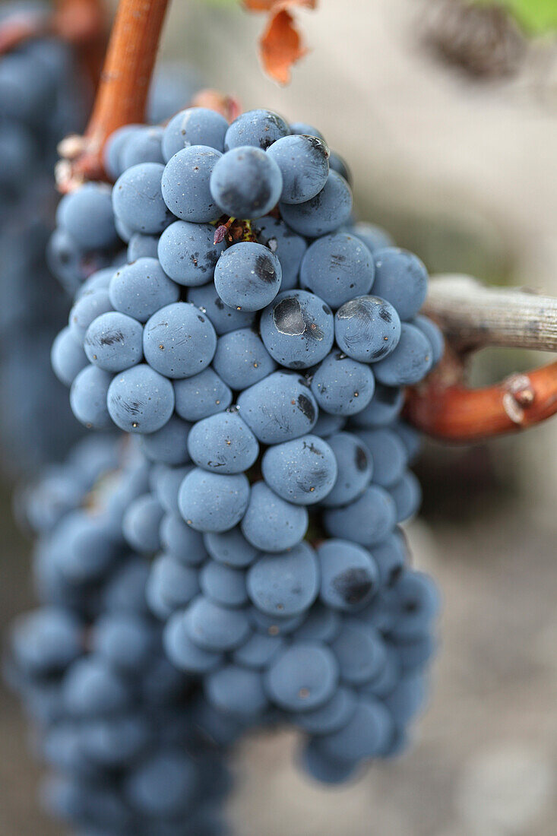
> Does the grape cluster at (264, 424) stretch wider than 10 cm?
no
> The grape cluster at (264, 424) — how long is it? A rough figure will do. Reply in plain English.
I'd put the grape cluster at (264, 424) at 12 cm.
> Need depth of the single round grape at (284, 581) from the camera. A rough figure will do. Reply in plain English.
The depth is 20 cm.
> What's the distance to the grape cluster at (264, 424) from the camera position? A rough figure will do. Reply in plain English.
19 cm, roughly.
